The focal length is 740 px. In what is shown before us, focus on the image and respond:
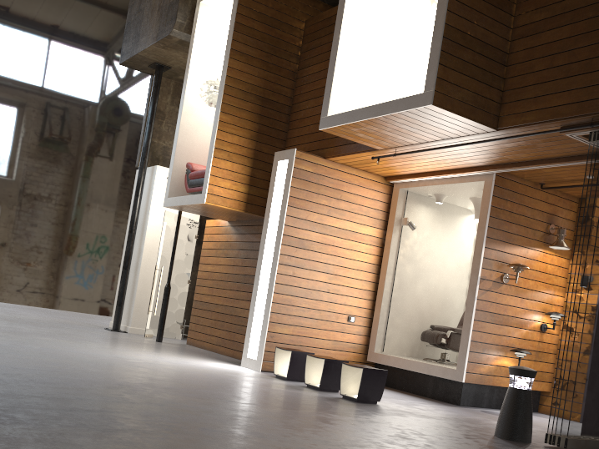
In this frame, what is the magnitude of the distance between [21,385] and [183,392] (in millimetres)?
1471

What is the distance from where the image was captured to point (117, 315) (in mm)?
13886

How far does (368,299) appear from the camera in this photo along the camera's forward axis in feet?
35.7

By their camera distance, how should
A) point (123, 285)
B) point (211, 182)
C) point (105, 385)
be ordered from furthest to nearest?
point (123, 285), point (211, 182), point (105, 385)

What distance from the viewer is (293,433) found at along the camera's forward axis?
524 centimetres

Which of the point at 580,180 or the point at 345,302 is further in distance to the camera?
the point at 345,302

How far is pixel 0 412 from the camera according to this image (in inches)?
175

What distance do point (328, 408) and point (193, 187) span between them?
5.59 meters

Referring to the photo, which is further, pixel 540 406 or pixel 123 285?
pixel 123 285

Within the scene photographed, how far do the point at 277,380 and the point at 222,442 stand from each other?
4524mm

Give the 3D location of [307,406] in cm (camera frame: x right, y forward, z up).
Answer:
(7, 689, -173)

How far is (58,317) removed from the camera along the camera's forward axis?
51.0 ft

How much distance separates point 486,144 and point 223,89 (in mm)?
4303

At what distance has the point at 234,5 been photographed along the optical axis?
11.2m

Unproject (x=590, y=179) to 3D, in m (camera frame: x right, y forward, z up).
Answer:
(2.73, 6.90, 0.42)

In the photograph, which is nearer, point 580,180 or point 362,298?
point 580,180

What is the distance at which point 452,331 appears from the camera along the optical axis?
34.1 feet

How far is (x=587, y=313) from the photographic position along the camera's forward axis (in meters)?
6.61

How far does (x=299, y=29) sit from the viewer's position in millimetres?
11728

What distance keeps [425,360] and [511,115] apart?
4450 mm

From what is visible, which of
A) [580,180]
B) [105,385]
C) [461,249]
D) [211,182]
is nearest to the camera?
[105,385]

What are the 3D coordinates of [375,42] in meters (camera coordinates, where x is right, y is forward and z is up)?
(0.93, 9.24, 2.21)

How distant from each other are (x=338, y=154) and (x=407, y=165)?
37.7 inches
